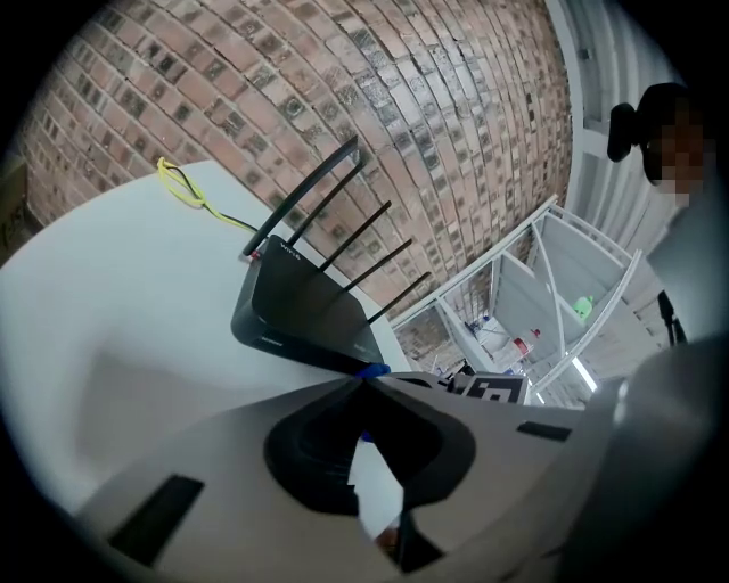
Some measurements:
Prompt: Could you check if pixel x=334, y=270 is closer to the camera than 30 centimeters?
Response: nope

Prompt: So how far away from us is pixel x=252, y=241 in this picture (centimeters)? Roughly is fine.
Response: I'd say 19 centimeters.

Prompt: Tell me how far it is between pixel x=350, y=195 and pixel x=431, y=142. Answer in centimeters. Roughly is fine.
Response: I get 29 centimeters.

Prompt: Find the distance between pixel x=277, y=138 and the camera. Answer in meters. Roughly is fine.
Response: Depth: 0.30 meters.

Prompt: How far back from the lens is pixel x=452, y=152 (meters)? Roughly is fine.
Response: The camera is 0.43 meters from pixel x=452, y=152.

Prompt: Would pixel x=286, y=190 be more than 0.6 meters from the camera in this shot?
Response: nope

